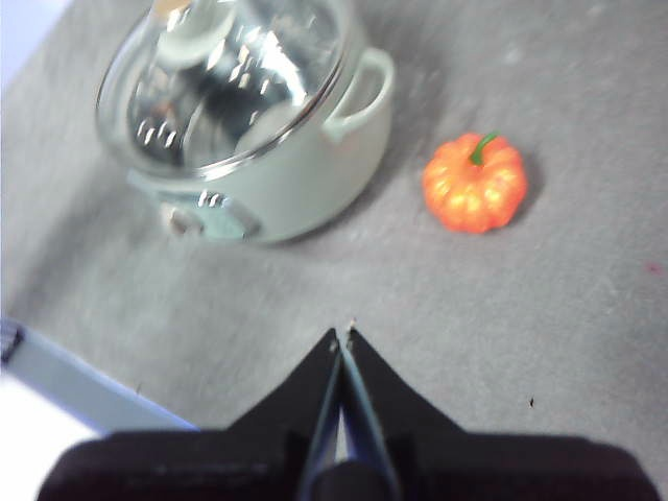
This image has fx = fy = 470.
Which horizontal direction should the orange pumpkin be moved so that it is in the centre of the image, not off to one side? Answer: Left
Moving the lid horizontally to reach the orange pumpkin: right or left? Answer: Right
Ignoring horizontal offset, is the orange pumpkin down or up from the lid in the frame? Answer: Down
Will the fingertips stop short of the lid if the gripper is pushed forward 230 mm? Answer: Yes
